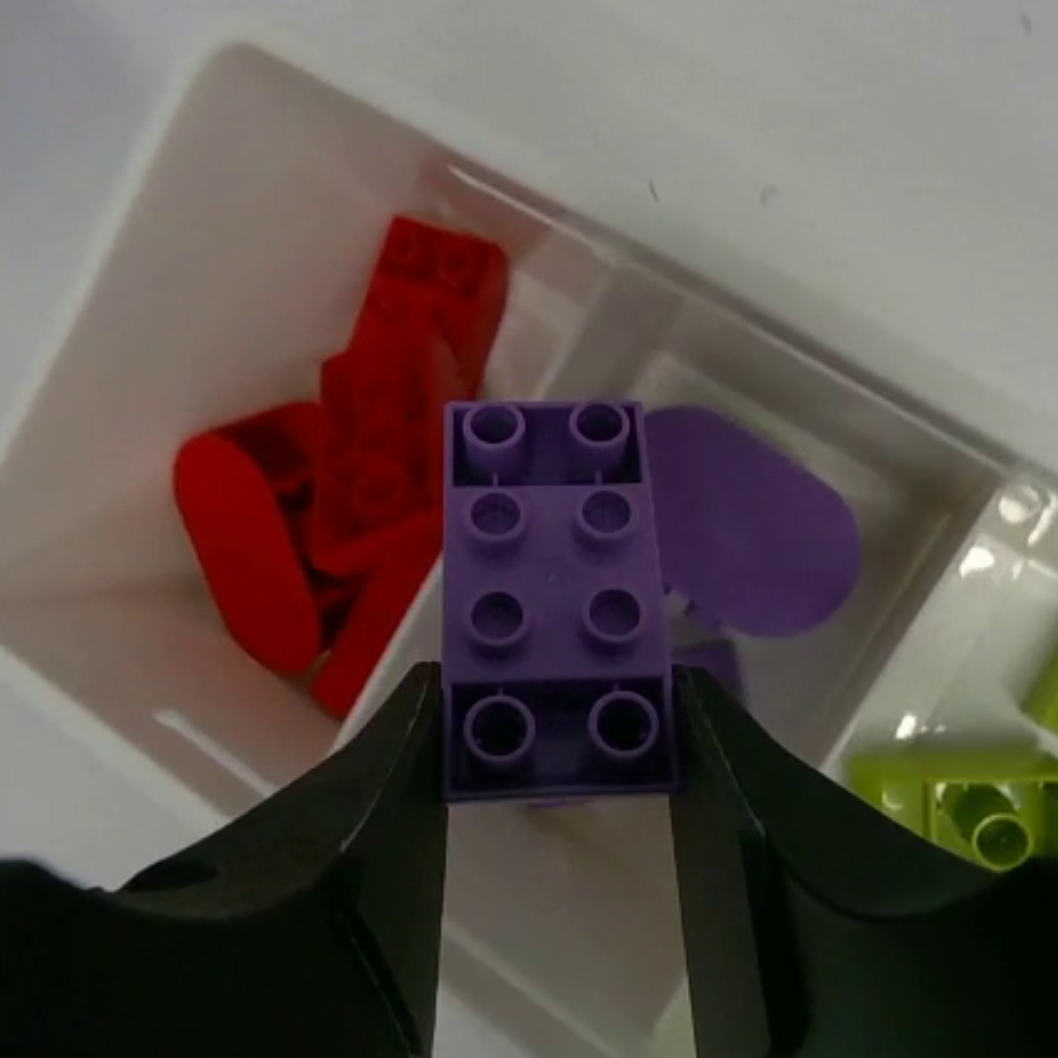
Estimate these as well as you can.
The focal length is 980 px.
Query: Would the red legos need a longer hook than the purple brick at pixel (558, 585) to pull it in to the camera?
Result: Yes
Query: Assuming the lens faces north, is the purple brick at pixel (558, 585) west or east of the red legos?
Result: East
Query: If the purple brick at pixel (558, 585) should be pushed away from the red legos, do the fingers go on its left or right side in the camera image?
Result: Left
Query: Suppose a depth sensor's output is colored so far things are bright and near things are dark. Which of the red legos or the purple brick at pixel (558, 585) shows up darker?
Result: The purple brick
